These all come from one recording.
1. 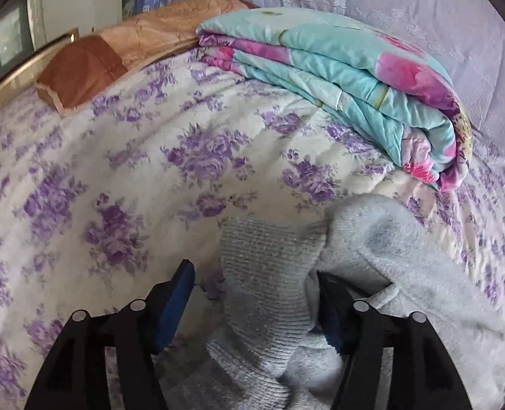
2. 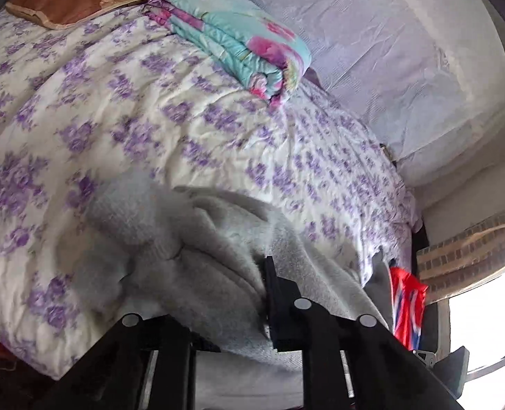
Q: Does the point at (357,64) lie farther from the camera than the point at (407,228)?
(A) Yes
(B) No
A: B
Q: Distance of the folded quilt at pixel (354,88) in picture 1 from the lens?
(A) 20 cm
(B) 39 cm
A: A
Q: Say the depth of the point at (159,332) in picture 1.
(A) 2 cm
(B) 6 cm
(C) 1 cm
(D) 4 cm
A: B
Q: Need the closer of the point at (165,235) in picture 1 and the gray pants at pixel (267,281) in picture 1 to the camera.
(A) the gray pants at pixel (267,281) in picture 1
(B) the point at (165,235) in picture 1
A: A
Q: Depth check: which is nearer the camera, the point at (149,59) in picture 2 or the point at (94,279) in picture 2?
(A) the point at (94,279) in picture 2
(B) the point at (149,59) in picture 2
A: A
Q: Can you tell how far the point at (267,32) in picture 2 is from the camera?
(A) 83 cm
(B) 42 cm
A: B
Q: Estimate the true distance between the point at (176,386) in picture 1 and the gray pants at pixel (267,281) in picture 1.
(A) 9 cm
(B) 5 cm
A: A
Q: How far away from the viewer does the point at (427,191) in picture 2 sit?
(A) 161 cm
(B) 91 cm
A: B
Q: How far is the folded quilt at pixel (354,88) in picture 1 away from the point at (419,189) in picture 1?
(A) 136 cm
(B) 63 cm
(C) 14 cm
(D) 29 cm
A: C
